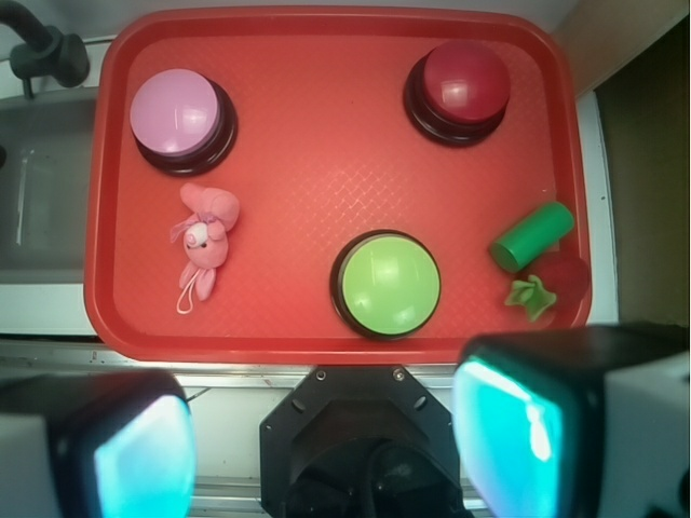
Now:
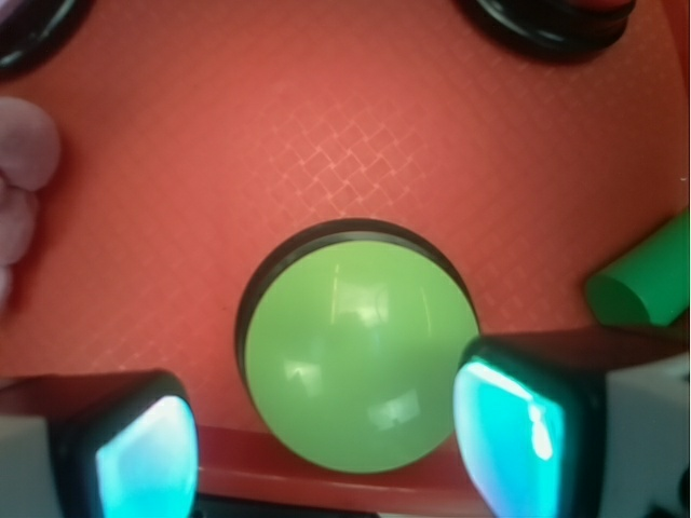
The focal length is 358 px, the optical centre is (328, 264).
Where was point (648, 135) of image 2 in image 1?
[516, 173]
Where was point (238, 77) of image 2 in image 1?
[316, 170]
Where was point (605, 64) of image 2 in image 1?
[490, 141]
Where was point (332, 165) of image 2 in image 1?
[364, 207]
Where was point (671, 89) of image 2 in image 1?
[530, 146]
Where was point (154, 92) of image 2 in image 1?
[277, 180]
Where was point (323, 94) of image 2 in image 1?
[356, 175]
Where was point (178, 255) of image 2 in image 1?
[297, 255]
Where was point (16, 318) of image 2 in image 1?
[214, 296]
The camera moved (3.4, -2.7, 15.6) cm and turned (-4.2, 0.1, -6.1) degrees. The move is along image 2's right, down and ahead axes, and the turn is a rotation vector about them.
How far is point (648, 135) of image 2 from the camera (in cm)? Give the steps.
Same point in image 1: (516, 173)
Lens distortion: too large to triangulate
Estimated depth ≈ 13.5 cm
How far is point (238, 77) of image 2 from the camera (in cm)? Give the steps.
Same point in image 1: (316, 170)
Lens distortion: small
Without the rotation = (316, 170) rotated by (4.2, -0.1, 6.1) degrees = (327, 141)
Shift in x = 327 - 238 = 89 px
Pixels from centre = 327 - 328 = -1 px
Depth = (focal length × move right - pixels from centre × move ahead) / shift = (358 × 3.4 - (-1) × 15.6) / 89 = (1217.2 - (-15.6)) / 89 = 1232.8 / 89 = 13.9 cm
